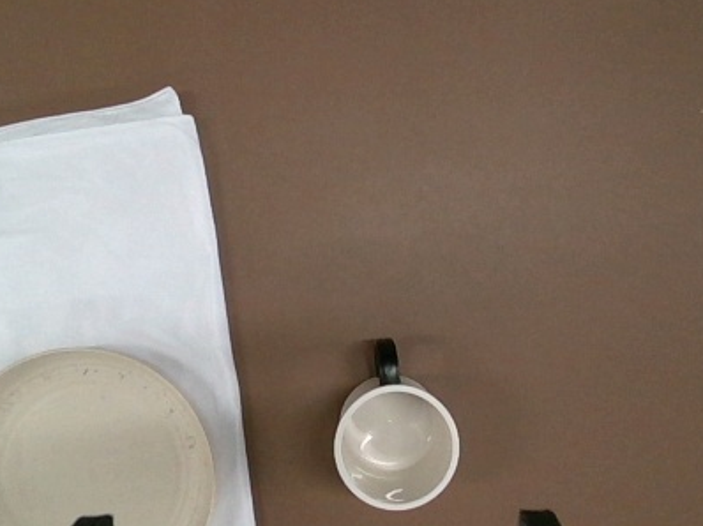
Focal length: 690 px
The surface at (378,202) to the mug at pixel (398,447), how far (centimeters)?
approx. 21.6cm
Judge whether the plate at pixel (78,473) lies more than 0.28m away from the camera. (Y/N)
Y
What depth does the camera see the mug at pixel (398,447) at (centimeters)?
approx. 59.7cm
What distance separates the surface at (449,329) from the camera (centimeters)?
approx. 60.2cm
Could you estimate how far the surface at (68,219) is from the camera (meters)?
approx. 0.593m
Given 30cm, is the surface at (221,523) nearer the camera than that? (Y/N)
N
